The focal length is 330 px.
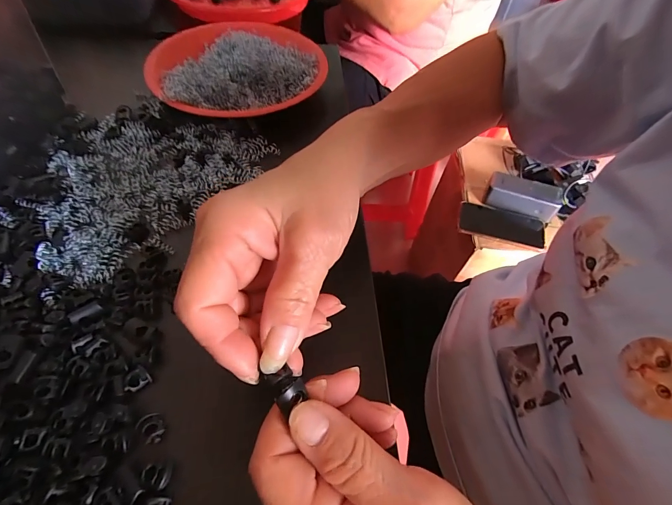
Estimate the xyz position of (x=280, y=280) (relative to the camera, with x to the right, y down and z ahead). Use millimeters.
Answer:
(-25, 12, 151)

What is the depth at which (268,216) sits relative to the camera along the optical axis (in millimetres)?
150

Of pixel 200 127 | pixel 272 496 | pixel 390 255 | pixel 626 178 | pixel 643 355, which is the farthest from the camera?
pixel 390 255

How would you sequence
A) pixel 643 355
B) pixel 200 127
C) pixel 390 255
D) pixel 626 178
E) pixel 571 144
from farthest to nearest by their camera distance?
pixel 390 255
pixel 200 127
pixel 571 144
pixel 626 178
pixel 643 355

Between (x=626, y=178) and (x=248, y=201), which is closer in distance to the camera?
(x=248, y=201)

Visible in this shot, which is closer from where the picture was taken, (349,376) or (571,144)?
(349,376)

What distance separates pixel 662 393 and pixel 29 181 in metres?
0.456

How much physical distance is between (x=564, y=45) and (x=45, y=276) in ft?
1.306

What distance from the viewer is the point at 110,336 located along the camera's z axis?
0.725 ft

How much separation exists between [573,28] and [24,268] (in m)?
0.421

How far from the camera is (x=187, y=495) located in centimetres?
18.5

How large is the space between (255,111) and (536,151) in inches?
10.59

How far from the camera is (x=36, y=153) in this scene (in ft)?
1.012

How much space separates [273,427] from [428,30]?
0.784m

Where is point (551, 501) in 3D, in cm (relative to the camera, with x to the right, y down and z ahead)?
(14.9, 17.2, 23.2)

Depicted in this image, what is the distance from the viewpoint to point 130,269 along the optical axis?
0.250m

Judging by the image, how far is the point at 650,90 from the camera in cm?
19.6

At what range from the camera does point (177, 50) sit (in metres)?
0.397

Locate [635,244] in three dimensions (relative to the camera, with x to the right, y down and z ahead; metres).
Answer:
(0.171, -0.005, 0.190)

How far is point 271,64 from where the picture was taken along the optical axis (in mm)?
355

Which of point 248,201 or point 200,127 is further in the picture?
point 200,127

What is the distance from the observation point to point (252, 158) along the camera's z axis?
0.325m

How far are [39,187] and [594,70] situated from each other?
0.428 m
